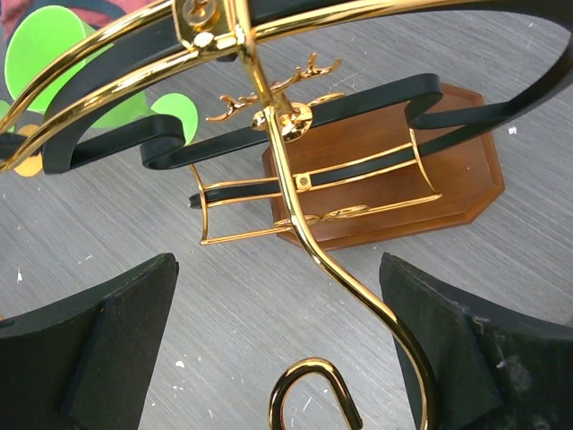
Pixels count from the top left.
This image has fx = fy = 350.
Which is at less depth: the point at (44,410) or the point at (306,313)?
the point at (44,410)

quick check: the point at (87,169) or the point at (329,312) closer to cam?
the point at (329,312)

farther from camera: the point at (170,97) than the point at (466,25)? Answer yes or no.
yes

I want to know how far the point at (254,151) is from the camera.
39.2 centimetres

